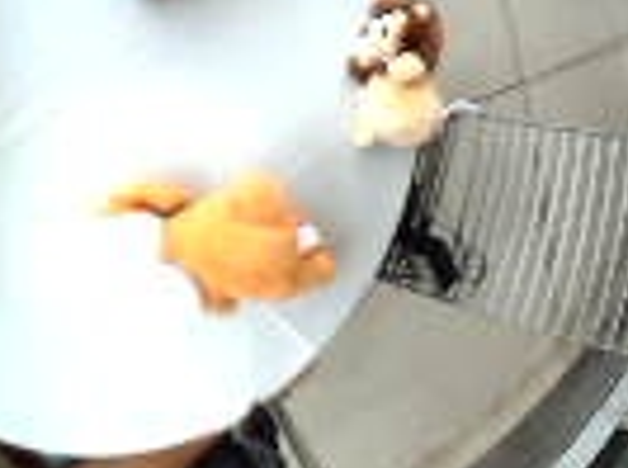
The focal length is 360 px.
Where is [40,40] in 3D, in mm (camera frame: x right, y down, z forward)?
(-219, -131, 208)

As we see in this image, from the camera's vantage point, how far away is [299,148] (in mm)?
316

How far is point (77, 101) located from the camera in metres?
0.236

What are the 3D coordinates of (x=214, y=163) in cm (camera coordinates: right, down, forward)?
(-8.4, -5.6, 29.2)

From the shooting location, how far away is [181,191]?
0.273 meters

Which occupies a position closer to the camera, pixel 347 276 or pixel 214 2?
pixel 214 2

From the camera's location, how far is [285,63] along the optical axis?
291mm

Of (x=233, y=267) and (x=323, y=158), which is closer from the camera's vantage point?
(x=233, y=267)

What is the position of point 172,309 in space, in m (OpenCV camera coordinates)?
(-0.101, 0.058, 0.257)

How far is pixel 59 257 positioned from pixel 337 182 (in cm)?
25.0

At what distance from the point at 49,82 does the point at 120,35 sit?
0.223 ft

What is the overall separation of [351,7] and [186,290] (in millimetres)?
293

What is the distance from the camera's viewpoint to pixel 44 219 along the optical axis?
25.0cm

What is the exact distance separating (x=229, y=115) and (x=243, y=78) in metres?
0.035

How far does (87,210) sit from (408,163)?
30.3 cm

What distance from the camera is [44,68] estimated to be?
0.218m

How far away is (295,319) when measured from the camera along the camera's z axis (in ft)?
1.162

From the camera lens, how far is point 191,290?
0.255 m

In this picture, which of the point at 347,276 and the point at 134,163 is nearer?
the point at 134,163

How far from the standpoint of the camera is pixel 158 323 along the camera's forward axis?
0.848ft

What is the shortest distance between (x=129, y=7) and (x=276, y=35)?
5.06 inches
